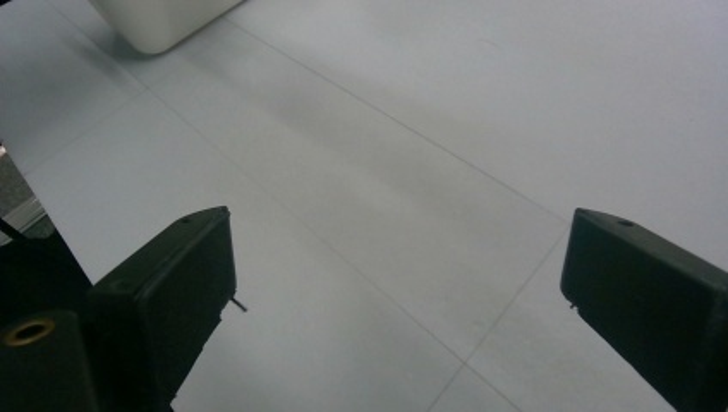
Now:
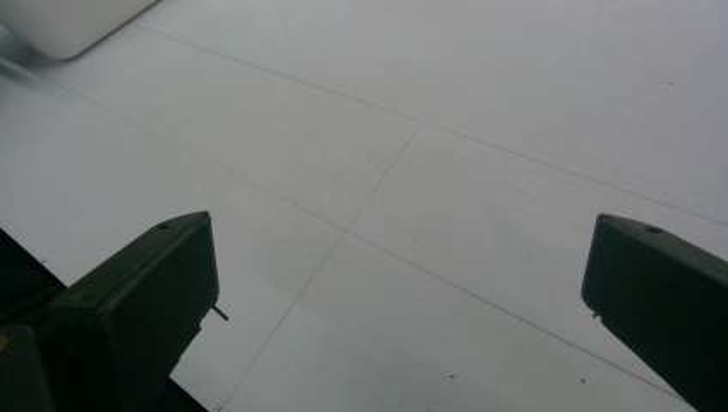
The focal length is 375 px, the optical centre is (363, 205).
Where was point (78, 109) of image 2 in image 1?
[161, 119]
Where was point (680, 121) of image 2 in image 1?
out of view
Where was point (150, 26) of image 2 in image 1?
[244, 25]
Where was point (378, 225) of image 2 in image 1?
[501, 361]
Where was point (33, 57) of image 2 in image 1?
[122, 47]
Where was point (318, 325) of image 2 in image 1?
out of view
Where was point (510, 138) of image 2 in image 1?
hidden
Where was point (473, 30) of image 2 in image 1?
[639, 94]
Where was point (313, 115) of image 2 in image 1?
[427, 182]
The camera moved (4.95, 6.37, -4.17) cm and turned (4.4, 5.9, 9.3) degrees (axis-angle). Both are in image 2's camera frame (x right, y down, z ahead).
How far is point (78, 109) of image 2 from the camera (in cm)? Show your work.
Match in image 1: (161, 119)
Lens distortion: small
Corrected for the turn = (161, 119) rotated by (-4.4, -5.9, -9.3) degrees = (101, 183)
Parallax in y = 183 - 109 = 74 px
Pixels from centre = 183 - 205 = -22 px
Depth = (focal length * move down - pixels from centre * move ahead) / parallax = (375 * 6.37 - (-22) * (-4.17)) / 74 = (2388.75 - 91.74) / 74 = 2297.01 / 74 = 31.0 cm
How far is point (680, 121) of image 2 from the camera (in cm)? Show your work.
Match in image 1: out of view, so can't triangulate
Depth by eye ≈ 22.5 cm
